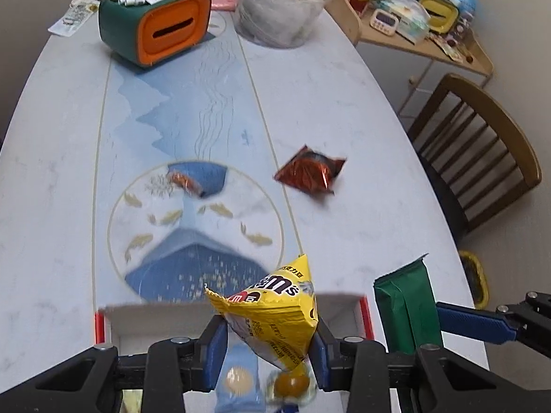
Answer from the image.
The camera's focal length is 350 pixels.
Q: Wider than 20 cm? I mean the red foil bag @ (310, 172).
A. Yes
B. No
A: B. No
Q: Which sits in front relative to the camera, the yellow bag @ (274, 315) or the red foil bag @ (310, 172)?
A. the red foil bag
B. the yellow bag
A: B. the yellow bag
